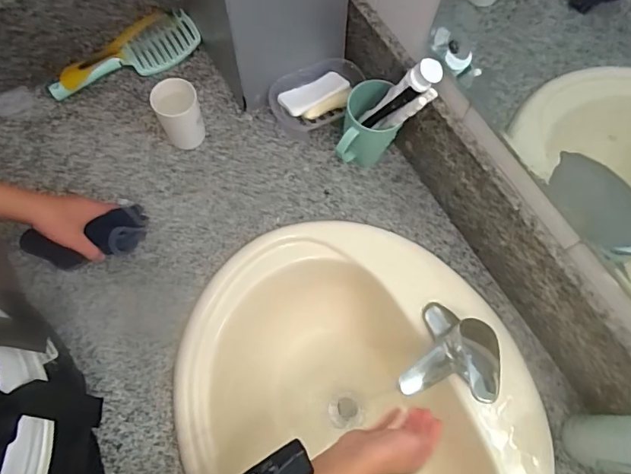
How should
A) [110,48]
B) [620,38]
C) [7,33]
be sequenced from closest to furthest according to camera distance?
[7,33]
[110,48]
[620,38]

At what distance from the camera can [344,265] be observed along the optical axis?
0.673 m

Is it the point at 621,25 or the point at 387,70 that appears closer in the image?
the point at 387,70

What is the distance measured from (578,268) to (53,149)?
745 millimetres

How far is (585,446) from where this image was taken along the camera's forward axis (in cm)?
55.9

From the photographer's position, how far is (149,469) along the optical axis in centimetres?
57.2

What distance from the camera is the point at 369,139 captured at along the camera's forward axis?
654mm

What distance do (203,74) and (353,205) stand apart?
33.5 cm

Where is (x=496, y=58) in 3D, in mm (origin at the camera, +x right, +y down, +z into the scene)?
(312, -308, 812)

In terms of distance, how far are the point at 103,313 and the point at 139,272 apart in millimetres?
72

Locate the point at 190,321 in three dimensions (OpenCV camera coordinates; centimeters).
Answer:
(-17.2, 11.6, 63.4)

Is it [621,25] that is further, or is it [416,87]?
[621,25]

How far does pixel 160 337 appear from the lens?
2.052 feet

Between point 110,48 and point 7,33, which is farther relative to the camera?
point 110,48

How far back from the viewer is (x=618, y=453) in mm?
510

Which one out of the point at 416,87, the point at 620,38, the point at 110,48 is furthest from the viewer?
the point at 620,38

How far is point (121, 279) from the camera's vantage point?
25.74 inches

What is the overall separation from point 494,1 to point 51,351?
87.5 centimetres

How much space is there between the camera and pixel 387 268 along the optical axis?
66.4 centimetres

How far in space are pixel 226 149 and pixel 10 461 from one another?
49.2 cm

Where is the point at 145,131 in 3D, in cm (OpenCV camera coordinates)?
(-26.8, -16.7, 72.9)

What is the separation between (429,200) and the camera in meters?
0.714

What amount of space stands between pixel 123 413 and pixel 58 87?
1.659 feet
